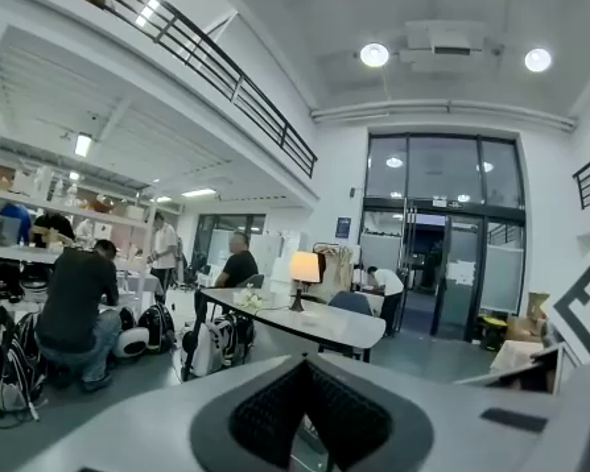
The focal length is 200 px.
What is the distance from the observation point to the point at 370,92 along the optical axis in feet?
13.898

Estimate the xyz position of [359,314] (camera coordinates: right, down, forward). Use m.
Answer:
(0.459, 0.552, 1.304)

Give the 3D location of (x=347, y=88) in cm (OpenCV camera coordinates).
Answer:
(128.8, -373.7, 442.2)

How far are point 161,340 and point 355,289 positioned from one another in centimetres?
332.7

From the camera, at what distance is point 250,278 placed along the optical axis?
2.129 metres

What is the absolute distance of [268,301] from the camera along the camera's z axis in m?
1.330

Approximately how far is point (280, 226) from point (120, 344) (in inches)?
162.13

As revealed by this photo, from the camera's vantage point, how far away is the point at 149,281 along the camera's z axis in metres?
2.464

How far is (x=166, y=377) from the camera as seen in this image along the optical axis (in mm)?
1155

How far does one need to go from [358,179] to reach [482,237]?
2.897m

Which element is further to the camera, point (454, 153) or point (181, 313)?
point (454, 153)

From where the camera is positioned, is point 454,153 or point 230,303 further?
point 454,153

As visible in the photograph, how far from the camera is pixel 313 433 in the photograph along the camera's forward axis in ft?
2.544

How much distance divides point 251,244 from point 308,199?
1.702 meters

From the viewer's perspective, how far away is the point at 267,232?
16.660 ft

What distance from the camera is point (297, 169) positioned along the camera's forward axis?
12.321 feet

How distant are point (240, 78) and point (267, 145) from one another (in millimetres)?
1175

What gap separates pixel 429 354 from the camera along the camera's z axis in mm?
2340

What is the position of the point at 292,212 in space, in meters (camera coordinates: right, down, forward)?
(-0.065, -0.570, 4.908)

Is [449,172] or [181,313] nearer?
[181,313]

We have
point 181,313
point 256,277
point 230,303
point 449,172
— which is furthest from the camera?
point 449,172

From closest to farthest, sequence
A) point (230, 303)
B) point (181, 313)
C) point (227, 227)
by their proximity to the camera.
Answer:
point (230, 303)
point (181, 313)
point (227, 227)

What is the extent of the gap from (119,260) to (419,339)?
4547mm
